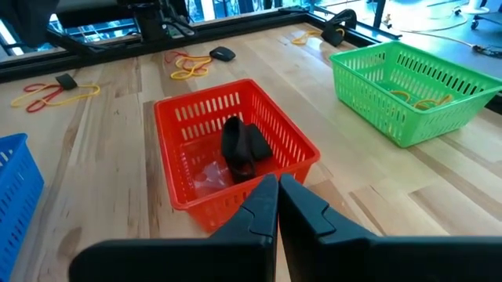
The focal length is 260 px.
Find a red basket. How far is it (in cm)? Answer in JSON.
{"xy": [192, 114], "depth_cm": 29.0}
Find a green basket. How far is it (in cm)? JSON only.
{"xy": [379, 69], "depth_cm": 36.3}
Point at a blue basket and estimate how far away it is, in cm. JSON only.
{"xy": [21, 181], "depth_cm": 22.6}
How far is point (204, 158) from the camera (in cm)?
28.0
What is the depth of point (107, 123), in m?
0.354
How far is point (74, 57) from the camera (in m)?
0.523
